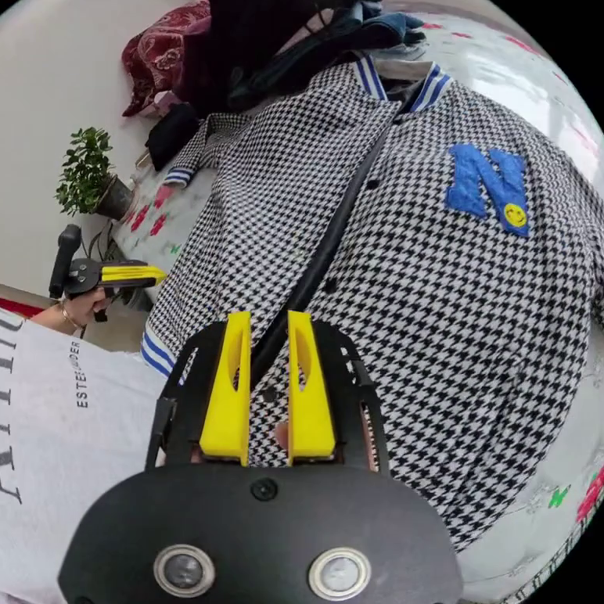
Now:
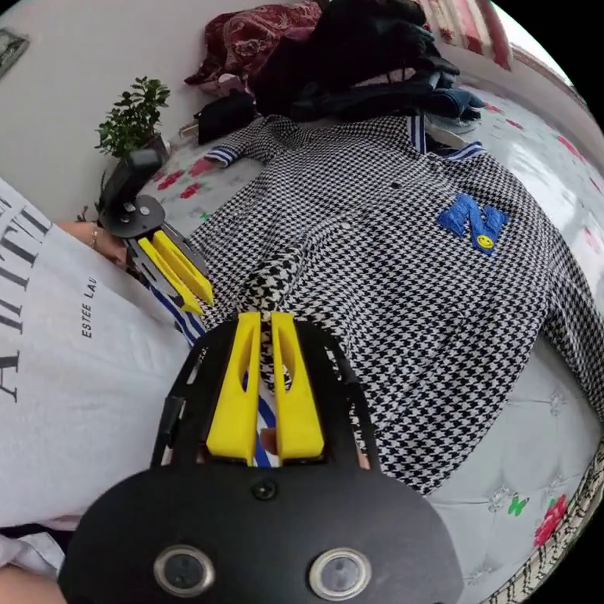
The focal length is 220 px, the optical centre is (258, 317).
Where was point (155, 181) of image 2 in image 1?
[127, 224]
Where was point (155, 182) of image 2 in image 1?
[127, 224]
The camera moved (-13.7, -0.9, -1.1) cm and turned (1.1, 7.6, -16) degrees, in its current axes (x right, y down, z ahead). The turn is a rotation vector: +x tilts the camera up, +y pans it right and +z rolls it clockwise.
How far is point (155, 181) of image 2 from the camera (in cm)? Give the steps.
Same point in image 1: (127, 224)
Lens distortion: too large to triangulate
Depth by eye ≈ 84.3 cm
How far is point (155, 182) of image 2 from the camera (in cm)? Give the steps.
Same point in image 1: (127, 224)
Lens distortion: too large to triangulate
Depth by eye ≈ 84.0 cm
